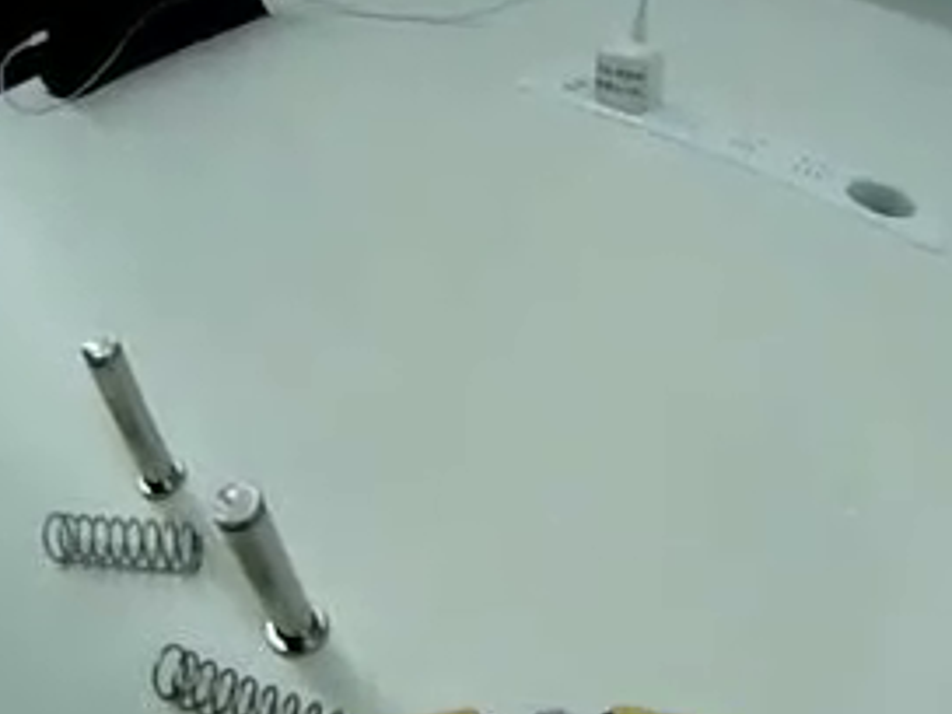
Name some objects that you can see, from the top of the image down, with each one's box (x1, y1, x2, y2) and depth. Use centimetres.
1. white power strip: [522, 74, 948, 252]; 37.4 cm
2. metal coil spring: [42, 511, 203, 574]; 19.5 cm

